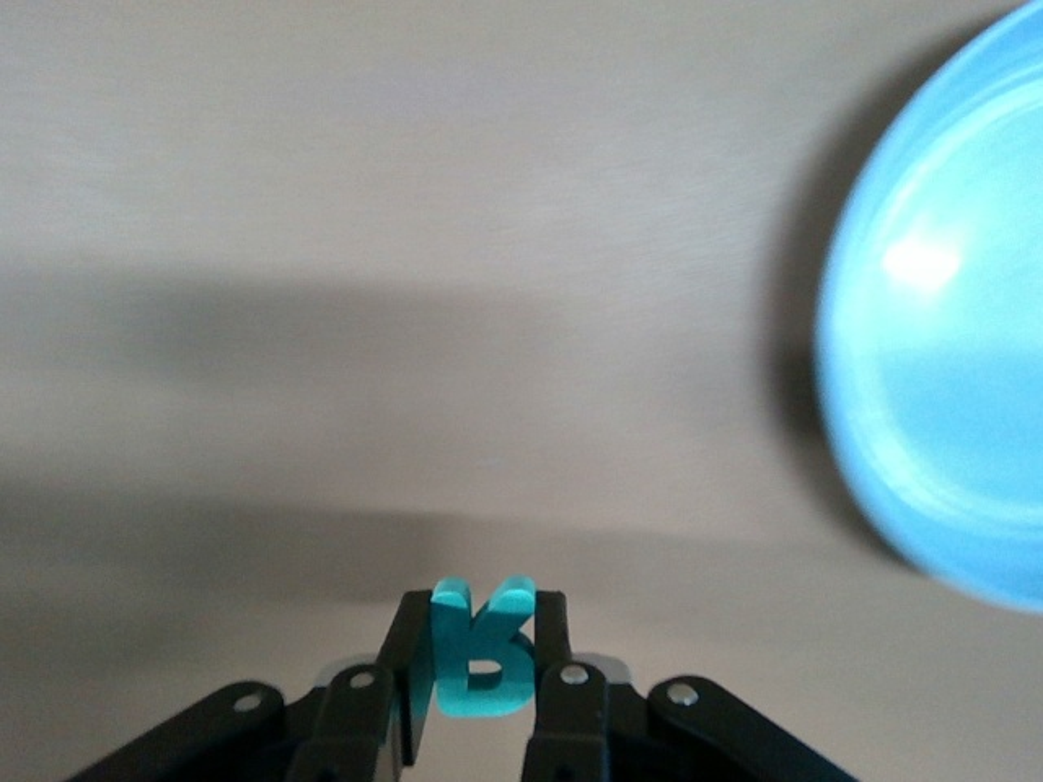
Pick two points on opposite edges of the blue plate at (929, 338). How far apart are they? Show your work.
Real size ≈ 15.0 cm
Edge pixels: (929, 82), (929, 572)
Apparent size = 572 - 82 = 490 px
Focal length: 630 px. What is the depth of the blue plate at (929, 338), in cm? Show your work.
Depth = focal length · real size / apparent size = 630 · 15.0 / 490 = 19.3 cm
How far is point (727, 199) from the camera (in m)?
0.20
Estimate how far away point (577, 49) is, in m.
0.19
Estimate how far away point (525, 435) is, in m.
0.21
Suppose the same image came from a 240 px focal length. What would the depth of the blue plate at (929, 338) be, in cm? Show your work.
Depth = focal length · real size / apparent size = 240 · 15.0 / 490 = 7.3 cm
